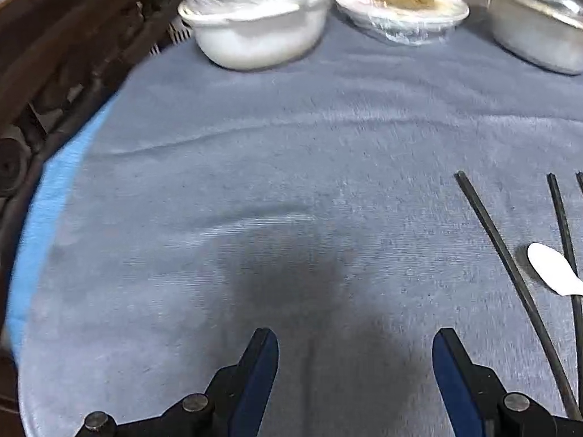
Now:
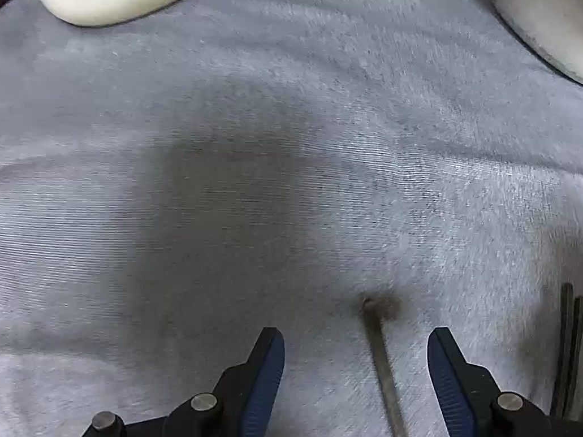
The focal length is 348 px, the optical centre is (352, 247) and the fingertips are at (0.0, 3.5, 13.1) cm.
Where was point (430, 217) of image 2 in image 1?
[483, 141]
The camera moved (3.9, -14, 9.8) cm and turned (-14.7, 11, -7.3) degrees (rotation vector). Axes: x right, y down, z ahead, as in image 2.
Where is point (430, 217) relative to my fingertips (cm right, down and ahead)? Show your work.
Match in image 1: (483, 141)
Lens distortion: too large to triangulate
Depth by eye ≈ 17.6 cm
Right of the camera = (x − centre x) × depth ÷ focal length = (430 − 352) × 17.6 ÷ 348 = 3.9 cm
Down from the camera = (y − centre y) × depth ÷ focal length = (217 − 247) × 17.6 ÷ 348 = -1.5 cm
Offset = (right, down, depth) − fingertips = (3.9, -1.5, 17.6) − (0.0, 3.5, 13.1) = (3.9, -5.0, 4.5) cm
Between the fingers? no
